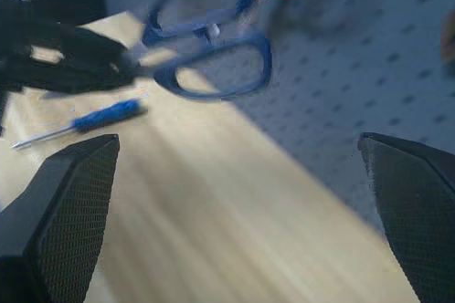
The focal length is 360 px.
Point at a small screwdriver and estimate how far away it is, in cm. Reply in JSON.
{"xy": [124, 110], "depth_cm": 44.7}
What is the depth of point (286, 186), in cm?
37.9
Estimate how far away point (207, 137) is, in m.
0.428
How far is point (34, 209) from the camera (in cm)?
6.6
